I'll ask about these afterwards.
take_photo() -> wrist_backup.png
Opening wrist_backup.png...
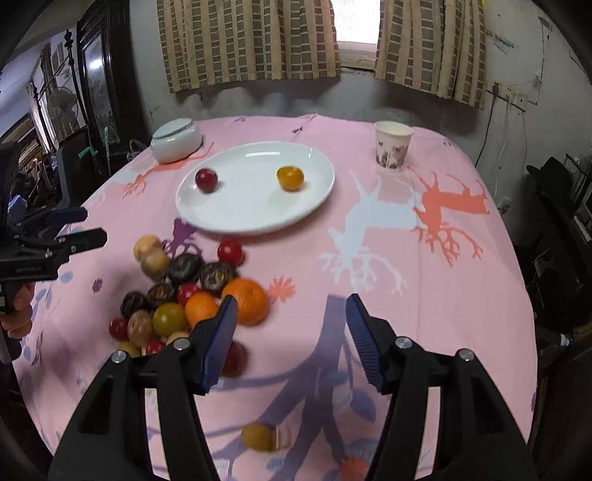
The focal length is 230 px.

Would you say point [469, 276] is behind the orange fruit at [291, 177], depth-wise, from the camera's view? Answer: no
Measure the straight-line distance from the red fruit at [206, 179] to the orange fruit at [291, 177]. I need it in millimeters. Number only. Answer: 141
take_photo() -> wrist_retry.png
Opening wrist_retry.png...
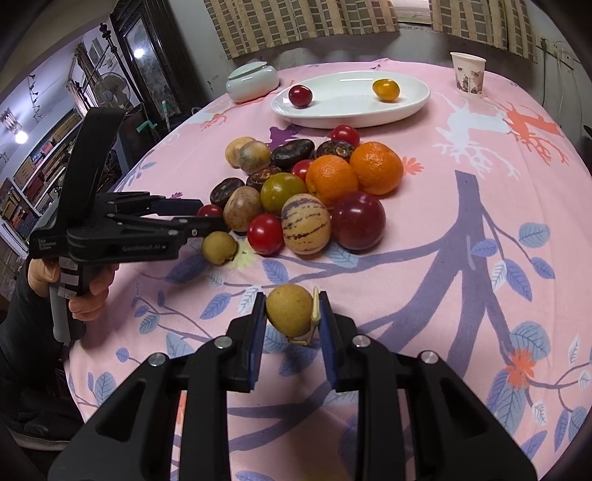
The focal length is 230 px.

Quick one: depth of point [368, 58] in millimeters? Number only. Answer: 764
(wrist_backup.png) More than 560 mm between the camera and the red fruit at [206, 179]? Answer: no
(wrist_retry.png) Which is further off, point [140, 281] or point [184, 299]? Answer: point [140, 281]
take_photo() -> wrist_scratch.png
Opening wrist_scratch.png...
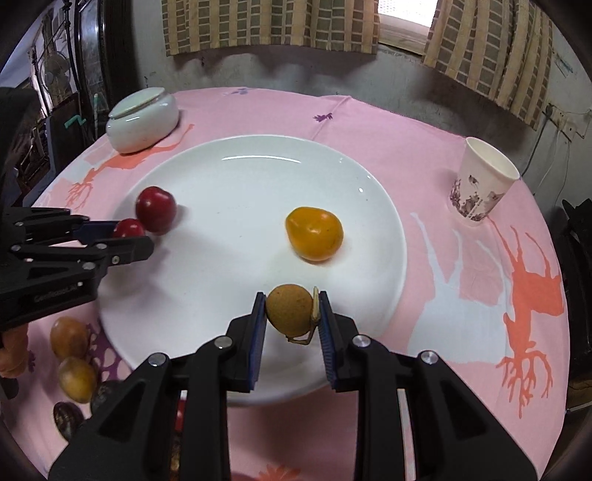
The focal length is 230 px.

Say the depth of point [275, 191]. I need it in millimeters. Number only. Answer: 217
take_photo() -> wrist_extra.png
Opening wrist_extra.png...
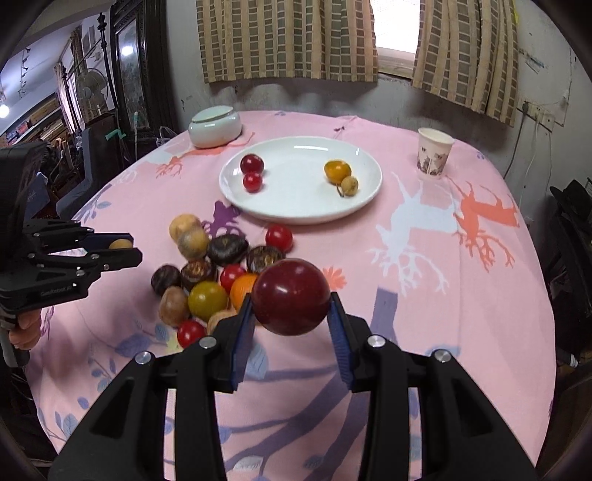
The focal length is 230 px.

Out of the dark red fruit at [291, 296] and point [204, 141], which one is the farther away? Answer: point [204, 141]
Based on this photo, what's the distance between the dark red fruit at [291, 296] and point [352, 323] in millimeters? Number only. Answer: 28
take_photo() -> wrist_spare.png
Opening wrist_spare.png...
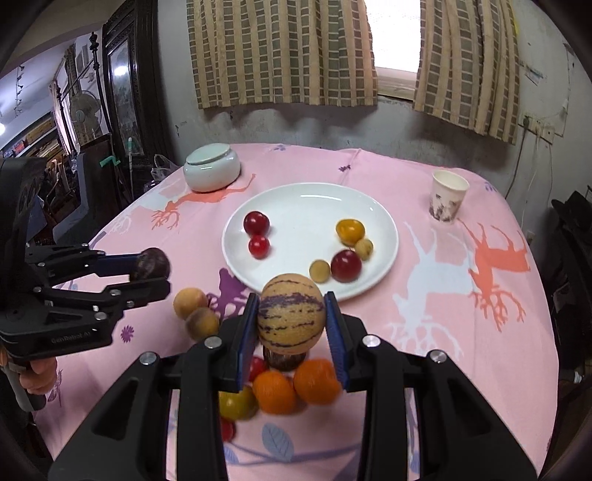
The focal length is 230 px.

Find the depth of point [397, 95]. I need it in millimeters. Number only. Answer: 733
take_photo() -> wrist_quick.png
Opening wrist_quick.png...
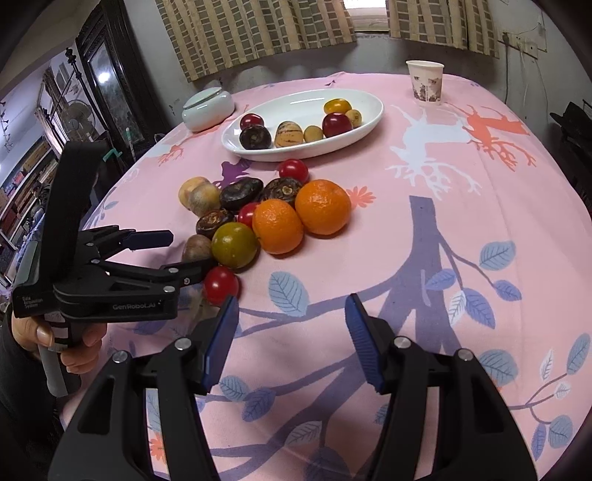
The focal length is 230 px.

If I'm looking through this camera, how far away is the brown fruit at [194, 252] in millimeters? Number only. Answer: 180
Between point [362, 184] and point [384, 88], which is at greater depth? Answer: point [384, 88]
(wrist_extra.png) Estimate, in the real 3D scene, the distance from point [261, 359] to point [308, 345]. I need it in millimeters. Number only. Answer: 44
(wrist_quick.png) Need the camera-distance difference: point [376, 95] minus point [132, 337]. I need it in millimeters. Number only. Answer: 191
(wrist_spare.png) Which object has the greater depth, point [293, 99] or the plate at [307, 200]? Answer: point [293, 99]
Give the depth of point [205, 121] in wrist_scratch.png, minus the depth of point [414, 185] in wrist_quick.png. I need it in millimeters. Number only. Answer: 116
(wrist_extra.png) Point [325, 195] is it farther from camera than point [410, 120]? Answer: no
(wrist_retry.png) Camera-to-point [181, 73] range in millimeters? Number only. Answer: 1045
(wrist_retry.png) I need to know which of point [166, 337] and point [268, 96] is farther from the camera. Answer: point [268, 96]
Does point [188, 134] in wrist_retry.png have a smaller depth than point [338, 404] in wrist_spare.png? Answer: no
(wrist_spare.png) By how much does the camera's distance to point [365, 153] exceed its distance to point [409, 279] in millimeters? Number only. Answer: 287
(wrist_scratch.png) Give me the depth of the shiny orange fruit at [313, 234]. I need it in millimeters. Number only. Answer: 153
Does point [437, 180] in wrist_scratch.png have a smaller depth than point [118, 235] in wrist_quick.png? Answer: no
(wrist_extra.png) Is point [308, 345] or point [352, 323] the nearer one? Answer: point [352, 323]
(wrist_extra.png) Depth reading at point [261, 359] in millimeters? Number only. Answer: 185
